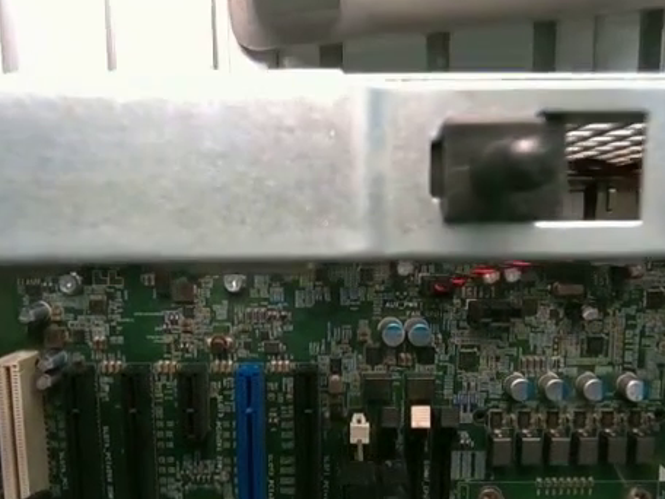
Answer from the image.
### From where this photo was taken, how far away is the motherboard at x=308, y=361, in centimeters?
The estimated depth of the motherboard at x=308, y=361 from the camera is 20.5 centimeters.

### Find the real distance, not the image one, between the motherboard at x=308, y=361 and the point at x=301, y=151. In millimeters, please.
Going straight from the motherboard at x=308, y=361 to the point at x=301, y=151 covers 162 millimeters.

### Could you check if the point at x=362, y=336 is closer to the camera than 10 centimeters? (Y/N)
N

